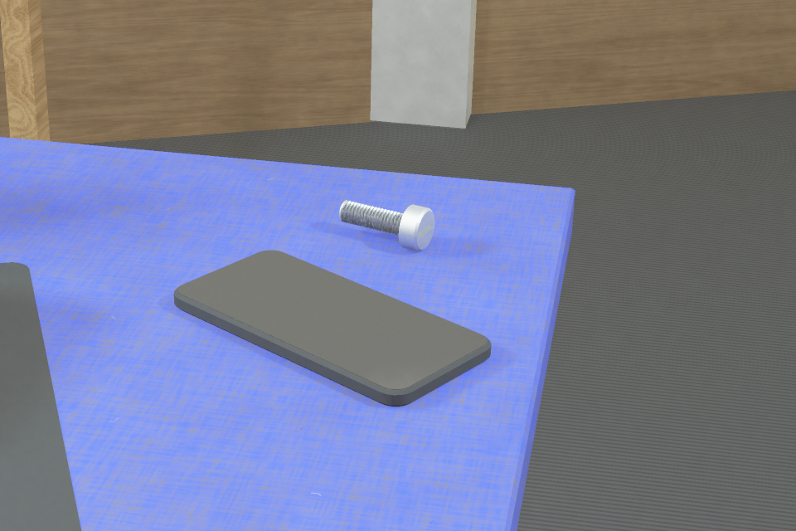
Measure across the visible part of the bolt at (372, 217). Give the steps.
True size ≈ 5.1 cm
Edges: (340, 209), (433, 232)
Apparent size = √((433 - 340)² + (232 - 209)²) = 96 px
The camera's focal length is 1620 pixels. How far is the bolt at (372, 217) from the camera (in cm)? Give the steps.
Distance = focal length · true size / apparent size = 1620 · 5.1 / 96 = 86.1 cm
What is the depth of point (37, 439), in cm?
65.9
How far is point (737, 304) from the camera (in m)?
2.756
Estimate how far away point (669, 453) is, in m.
2.319
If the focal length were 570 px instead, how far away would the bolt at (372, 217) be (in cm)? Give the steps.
Distance = focal length · true size / apparent size = 570 · 5.1 / 96 = 30.3 cm
